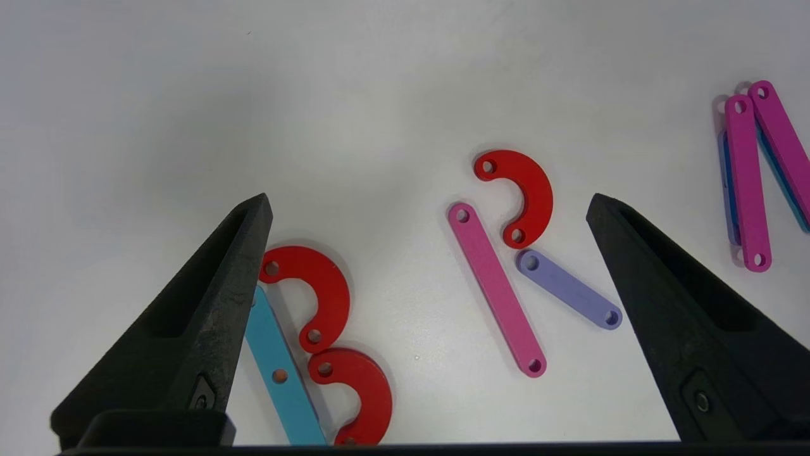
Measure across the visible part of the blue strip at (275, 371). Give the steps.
True span ≈ 2.1 cm
Edge pixels: (262, 377), (294, 364)
Span in pixels = √((294 − 262)² + (377 − 364)²) = 35 px
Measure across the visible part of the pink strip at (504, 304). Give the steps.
True span ≈ 13.2 cm
Edge pixels: (455, 203), (539, 376)
Span in pixels = √((539 − 455)² + (376 − 203)²) = 192 px
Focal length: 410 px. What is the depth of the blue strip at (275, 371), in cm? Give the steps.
Depth = focal length × true span ÷ span in pixels = 410 × 2.1 ÷ 35 = 24.6 cm
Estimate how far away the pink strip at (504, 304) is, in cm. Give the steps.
Depth = focal length × true span ÷ span in pixels = 410 × 13.2 ÷ 192 = 28.2 cm
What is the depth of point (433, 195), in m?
0.275
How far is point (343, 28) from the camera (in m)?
0.269
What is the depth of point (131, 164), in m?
0.251
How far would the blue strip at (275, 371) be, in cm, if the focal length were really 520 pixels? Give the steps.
Depth = focal length × true span ÷ span in pixels = 520 × 2.1 ÷ 35 = 31.2 cm
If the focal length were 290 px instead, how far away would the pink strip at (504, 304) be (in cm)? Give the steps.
Depth = focal length × true span ÷ span in pixels = 290 × 13.2 ÷ 192 = 19.9 cm
